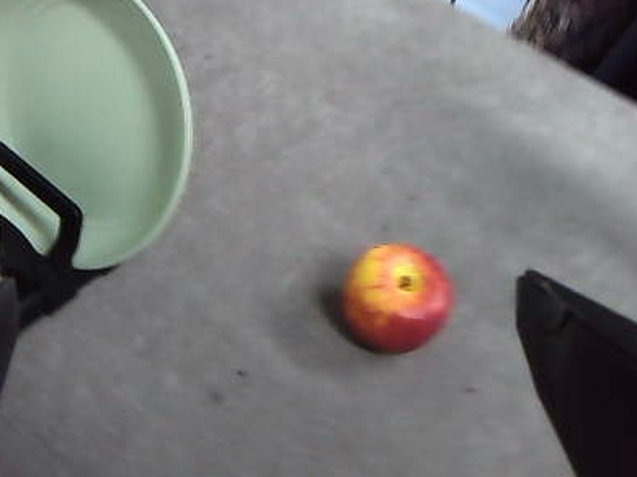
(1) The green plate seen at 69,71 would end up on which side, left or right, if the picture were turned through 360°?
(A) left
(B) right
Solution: (A) left
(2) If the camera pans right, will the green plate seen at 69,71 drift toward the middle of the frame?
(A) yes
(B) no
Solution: (B) no
